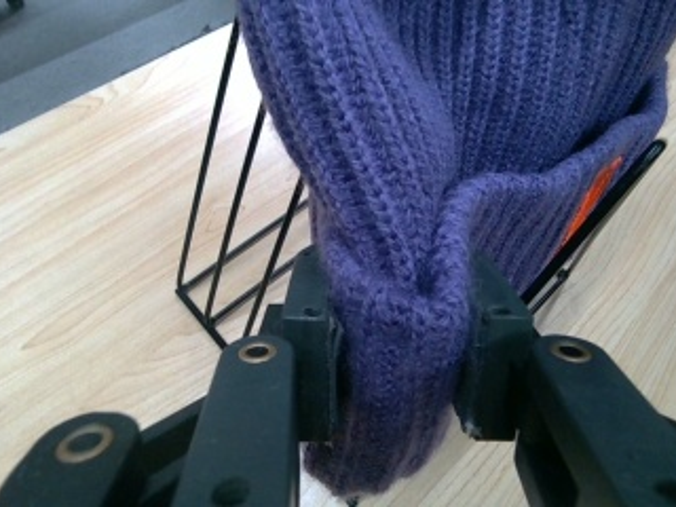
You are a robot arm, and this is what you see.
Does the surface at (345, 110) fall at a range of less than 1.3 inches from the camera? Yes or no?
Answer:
no
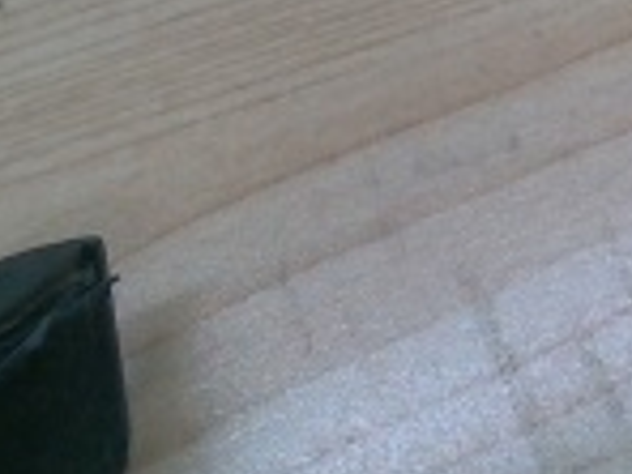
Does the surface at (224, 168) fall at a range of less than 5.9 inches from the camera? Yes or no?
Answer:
yes
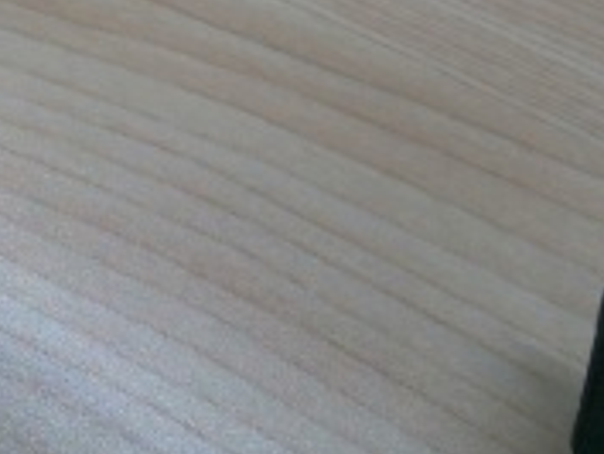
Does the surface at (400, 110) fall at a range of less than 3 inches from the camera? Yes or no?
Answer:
no
